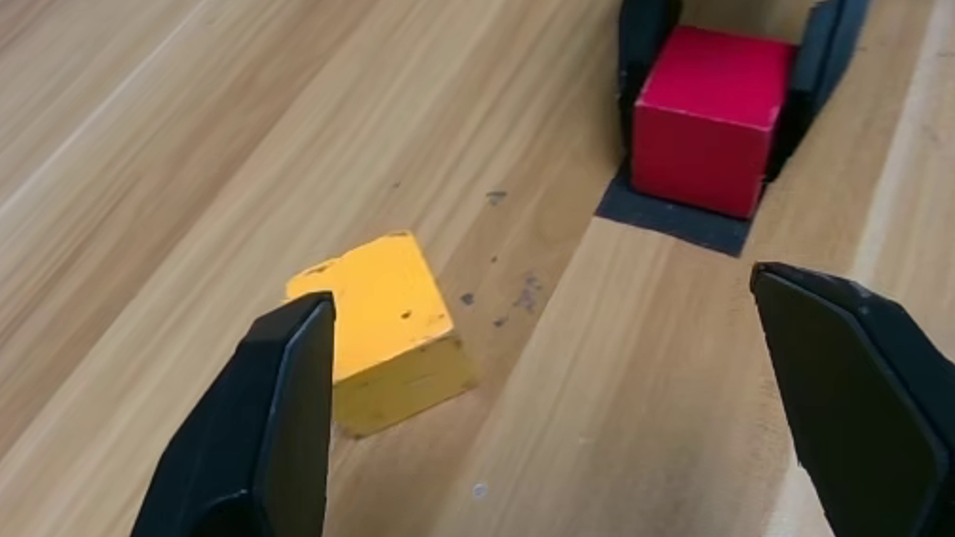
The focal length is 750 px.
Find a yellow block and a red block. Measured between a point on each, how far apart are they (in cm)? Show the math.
Yellow block: pixel (401, 359), depth ≈ 19.5 cm
Red block: pixel (709, 107), depth ≈ 21.7 cm
Difference across the image ≈ 11.2 cm
Depth difference = 21.7 - 19.5 = 2.2 cm
Total distance = √(difference across the image² + depth difference²) = √(11.2² + 2.2²) = 11.4 cm
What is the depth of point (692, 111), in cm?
21.8
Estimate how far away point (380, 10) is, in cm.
33.3
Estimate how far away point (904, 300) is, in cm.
21.8
